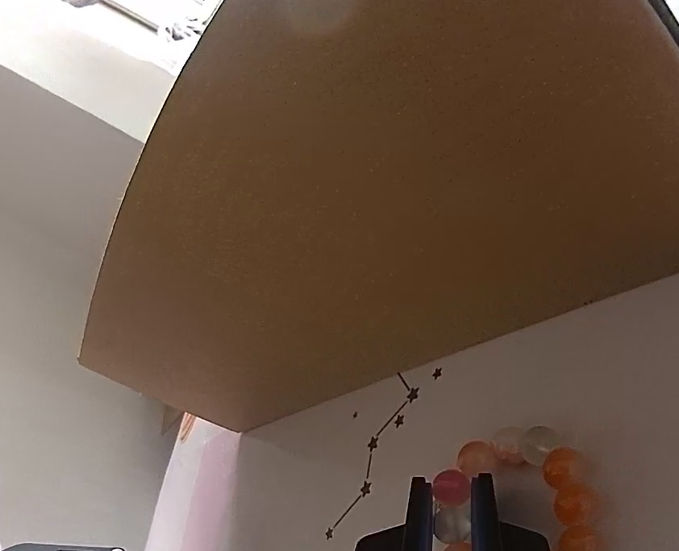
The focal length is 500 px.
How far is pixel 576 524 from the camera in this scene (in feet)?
0.406

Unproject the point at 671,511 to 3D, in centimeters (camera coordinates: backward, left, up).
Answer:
(-10.5, -9.3, -6.5)

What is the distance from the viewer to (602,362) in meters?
0.155

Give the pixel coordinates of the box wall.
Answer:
(445,191)

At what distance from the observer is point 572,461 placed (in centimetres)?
13.9

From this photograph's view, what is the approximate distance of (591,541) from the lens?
4.70 inches

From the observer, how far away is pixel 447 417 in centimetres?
20.7

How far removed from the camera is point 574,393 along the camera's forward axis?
0.519 feet

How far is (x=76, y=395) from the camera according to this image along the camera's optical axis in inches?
57.22

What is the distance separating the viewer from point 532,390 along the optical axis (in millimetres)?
175

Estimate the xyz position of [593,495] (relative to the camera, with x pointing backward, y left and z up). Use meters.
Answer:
(-0.129, -0.079, -0.068)
